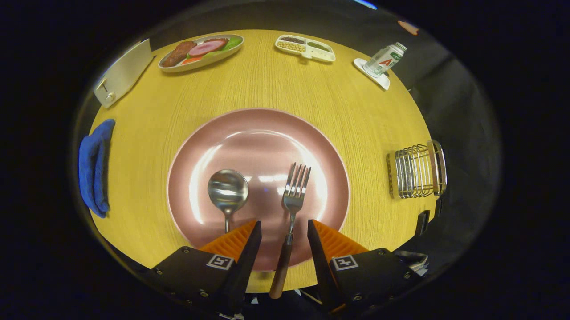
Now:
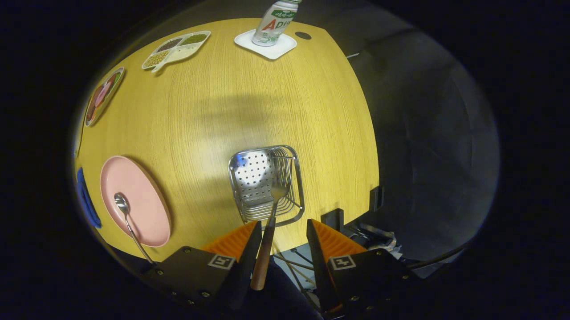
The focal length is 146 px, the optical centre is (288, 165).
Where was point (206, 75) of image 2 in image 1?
[352, 85]
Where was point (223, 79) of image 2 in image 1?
[365, 93]
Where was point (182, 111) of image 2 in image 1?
[346, 105]
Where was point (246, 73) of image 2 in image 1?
[376, 95]
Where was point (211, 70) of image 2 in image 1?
[353, 82]
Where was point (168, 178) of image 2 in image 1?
hidden
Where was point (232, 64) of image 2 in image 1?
[364, 84]
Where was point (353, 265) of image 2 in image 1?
on the gripper
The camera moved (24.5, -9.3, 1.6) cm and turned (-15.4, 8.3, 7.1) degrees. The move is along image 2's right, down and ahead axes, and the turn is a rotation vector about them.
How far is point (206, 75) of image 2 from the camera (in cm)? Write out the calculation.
In image 1: (352, 85)
Lens distortion: too large to triangulate
Depth ≈ 20.1 cm
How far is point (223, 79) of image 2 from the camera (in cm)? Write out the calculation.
In image 1: (365, 93)
Lens distortion: too large to triangulate
Depth ≈ 21.6 cm
